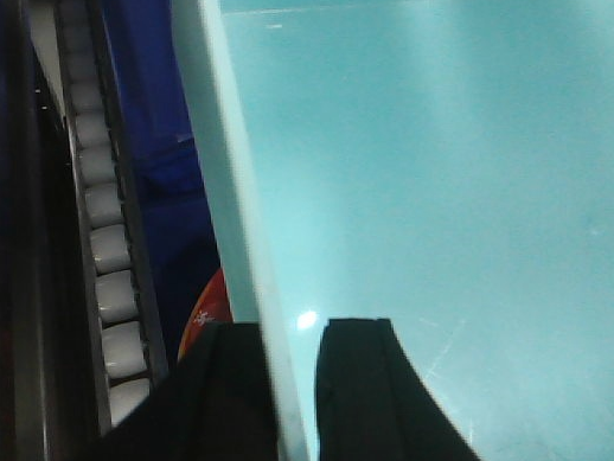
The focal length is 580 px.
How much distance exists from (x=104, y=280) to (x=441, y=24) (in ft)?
0.868

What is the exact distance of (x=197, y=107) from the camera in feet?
0.523

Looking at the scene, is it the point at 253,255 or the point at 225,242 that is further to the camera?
the point at 225,242

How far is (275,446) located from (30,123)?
1.305ft

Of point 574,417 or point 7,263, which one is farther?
point 7,263

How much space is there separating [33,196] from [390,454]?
376mm

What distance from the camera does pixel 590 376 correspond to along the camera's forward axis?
0.232 meters

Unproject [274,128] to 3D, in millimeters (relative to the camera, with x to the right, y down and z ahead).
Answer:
(-13, -39, 224)

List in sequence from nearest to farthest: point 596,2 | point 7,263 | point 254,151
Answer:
point 254,151 < point 596,2 < point 7,263

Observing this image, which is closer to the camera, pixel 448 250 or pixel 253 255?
pixel 253 255

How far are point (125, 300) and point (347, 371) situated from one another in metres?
0.316

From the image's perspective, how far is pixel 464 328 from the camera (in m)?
0.223

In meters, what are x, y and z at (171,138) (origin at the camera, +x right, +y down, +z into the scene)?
(-0.108, -0.074, 0.461)

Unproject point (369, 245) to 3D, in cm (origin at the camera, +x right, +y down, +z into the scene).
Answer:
(2.3, 0.6, 22.1)

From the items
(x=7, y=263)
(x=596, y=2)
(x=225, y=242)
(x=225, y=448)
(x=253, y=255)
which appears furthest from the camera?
(x=7, y=263)

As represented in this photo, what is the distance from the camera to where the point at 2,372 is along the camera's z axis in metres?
0.339

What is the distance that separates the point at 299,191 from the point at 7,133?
28.2 centimetres

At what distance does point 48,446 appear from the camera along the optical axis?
13.31 inches

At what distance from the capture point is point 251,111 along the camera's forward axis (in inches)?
8.80

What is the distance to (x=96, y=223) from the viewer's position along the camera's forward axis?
1.318ft

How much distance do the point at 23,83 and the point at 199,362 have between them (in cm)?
41.4

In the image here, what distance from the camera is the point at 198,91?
0.153 meters

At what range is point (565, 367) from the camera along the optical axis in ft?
0.755
